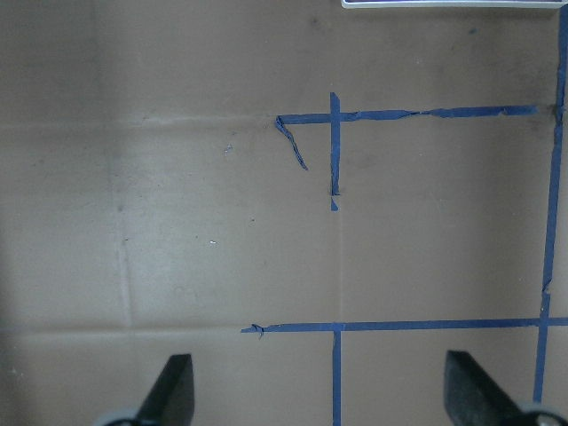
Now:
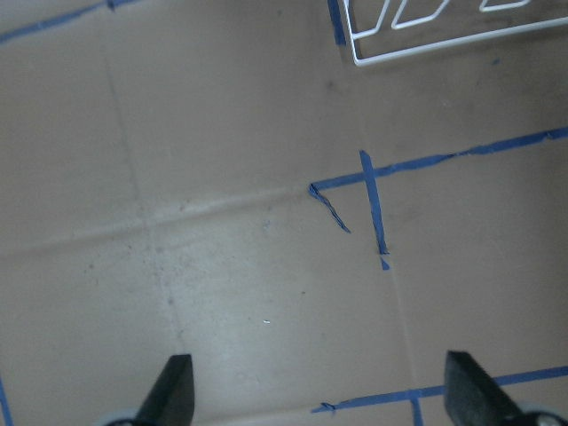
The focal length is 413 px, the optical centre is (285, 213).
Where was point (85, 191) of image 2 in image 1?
[45, 81]
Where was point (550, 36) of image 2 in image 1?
[526, 17]
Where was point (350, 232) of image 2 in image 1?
[307, 169]
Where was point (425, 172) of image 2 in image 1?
[387, 125]
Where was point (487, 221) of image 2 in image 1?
[433, 181]
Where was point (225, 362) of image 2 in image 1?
[167, 275]
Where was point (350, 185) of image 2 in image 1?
[315, 125]
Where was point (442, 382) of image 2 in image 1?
[365, 320]
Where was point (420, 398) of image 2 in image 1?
[342, 331]
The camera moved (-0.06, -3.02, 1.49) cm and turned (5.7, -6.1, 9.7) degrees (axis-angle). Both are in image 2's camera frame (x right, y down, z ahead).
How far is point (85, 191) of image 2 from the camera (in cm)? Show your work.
Match in image 1: (45, 81)
Lens distortion: small
Without the rotation = (45, 81) rotated by (-5.7, 6.1, -9.7) degrees = (91, 166)
Shift in y = 166 - 191 = -25 px
Pixels from centre = 166 - 213 = -47 px
Depth = (focal length × move down - pixels from centre × move ahead) / shift = (413 × (-3.02) - (-47) × 1.49) / (-25) = (-1247.26 - (-70.03)) / (-25) = -1177.23 / (-25) = 47.1 cm
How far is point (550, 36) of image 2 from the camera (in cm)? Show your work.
Match in image 1: (526, 17)
Lens distortion: small
Without the rotation = (526, 17) rotated by (-5.7, 6.1, -9.7) degrees = (541, 13)
Shift in y = 13 - 36 = -23 px
Pixels from centre = 13 - 213 = -200 px
Depth = (focal length × move down - pixels from centre × move ahead) / shift = (413 × (-3.02) - (-200) × 1.49) / (-23) = (-1247.26 - (-298)) / (-23) = -949.26 / (-23) = 41.3 cm
